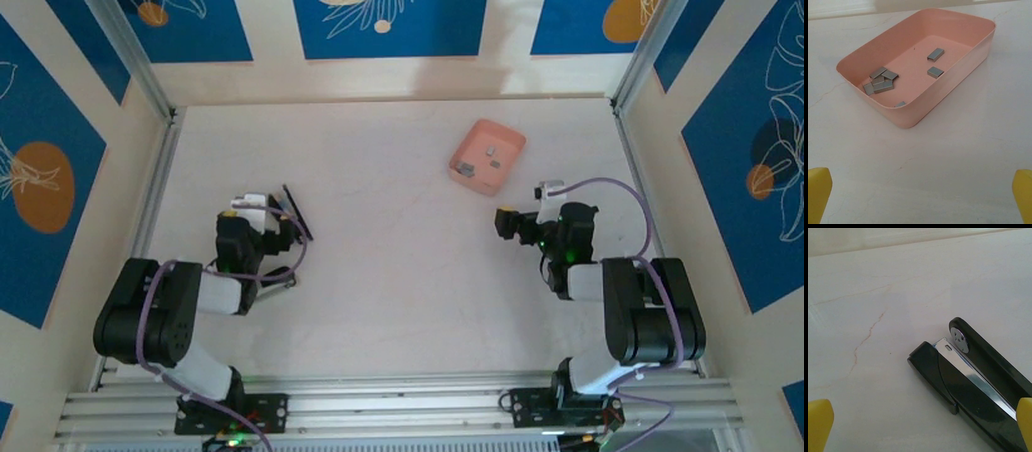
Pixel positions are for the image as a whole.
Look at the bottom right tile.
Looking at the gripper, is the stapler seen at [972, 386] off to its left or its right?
right
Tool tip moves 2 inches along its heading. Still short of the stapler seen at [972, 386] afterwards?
No.
